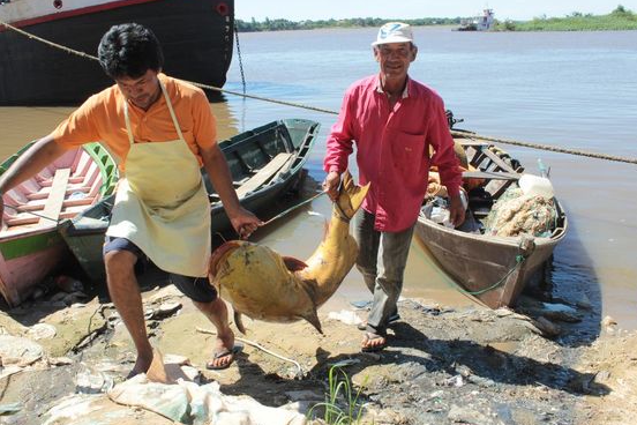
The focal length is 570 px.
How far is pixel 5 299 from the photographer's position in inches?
211

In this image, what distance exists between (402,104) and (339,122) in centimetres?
45

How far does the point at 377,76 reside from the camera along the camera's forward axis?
3.47 m

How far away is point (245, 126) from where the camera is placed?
52.5 ft

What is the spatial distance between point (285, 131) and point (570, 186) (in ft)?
16.5

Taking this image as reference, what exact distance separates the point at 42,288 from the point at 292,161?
14.3 feet

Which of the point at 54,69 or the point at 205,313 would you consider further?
the point at 54,69

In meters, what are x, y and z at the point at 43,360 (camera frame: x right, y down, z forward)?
(-1.80, 0.97, 3.67)

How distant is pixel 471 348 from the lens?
4.20m

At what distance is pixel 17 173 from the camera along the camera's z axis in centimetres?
293

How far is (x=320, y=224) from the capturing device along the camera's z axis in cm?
810

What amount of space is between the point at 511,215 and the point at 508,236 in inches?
12.8

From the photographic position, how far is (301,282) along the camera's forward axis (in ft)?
9.92

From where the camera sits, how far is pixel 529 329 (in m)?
4.60

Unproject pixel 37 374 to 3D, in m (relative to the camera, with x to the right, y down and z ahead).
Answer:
(-1.68, 0.97, 3.35)

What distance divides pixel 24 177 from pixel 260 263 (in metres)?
1.35

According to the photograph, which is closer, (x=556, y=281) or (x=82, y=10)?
(x=556, y=281)

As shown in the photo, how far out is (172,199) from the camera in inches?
122

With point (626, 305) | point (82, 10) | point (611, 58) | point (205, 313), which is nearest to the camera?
point (205, 313)

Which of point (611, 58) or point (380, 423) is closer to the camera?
point (380, 423)

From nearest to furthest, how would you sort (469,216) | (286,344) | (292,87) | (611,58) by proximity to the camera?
(286,344), (469,216), (292,87), (611,58)

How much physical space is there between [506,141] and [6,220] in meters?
5.53

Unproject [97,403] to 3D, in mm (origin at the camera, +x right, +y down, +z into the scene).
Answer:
(-999, 863, 2540)
